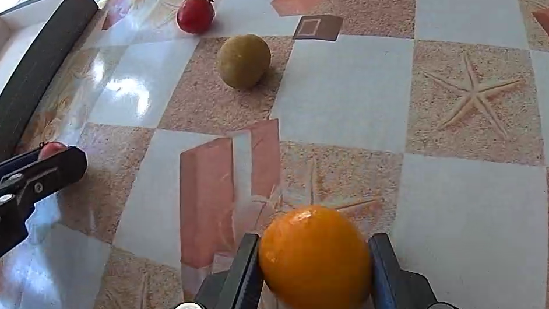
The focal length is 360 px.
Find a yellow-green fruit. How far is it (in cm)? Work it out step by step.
Position in the image: (245, 53)
Opposite edges: (222, 80), (263, 40)
Span in pixels = sqrt((263 - 222)^2 + (80 - 40)^2) = 57 px
Real span: about 2.7 cm
Depth = focal length * real span / span in pixels = 360 * 2.7 / 57 = 17.1 cm
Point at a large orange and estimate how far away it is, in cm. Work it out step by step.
Position in the image: (313, 253)
Opposite edges: (265, 281), (367, 248)
Span in pixels = sqrt((367 - 265)^2 + (281 - 248)^2) = 107 px
Real span: about 3.3 cm
Depth = focal length * real span / span in pixels = 360 * 3.3 / 107 = 11.1 cm
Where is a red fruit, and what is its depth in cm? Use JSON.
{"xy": [196, 11], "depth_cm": 19.3}
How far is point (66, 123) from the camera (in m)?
0.20
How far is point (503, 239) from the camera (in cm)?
11.8
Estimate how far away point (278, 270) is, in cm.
10.3
